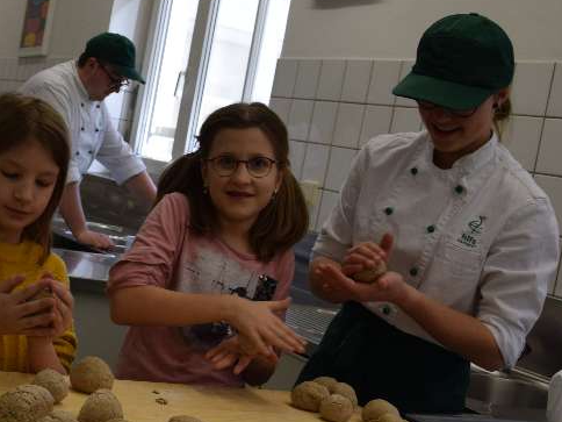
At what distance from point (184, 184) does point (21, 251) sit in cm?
32

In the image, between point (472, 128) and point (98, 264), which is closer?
point (472, 128)

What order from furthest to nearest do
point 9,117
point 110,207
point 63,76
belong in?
point 110,207 → point 63,76 → point 9,117

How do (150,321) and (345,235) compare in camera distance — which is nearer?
(150,321)

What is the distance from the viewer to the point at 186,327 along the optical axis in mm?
1640

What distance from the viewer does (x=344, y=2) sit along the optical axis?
3000 mm

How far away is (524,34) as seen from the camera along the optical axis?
7.96 ft

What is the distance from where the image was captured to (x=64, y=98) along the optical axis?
10.4ft

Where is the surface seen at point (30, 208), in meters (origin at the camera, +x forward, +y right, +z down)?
(1.42, -0.35, 0.00)

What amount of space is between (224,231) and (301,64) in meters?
1.49

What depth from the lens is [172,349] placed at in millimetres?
1646

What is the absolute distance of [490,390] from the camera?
2229 millimetres

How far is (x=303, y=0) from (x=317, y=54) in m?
0.21

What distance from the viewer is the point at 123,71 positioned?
3.12 metres

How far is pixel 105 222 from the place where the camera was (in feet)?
13.9

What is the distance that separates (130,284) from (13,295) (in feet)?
1.06

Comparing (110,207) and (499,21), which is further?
(110,207)

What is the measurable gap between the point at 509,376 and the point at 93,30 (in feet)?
9.71

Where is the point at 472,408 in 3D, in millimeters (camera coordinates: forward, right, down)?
(1916, 339, 355)

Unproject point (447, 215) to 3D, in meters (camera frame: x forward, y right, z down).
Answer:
(1.65, 0.26, 0.01)

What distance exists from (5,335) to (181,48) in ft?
10.0

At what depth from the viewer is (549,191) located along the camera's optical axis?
228cm

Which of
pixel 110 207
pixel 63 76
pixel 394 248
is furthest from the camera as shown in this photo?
pixel 110 207
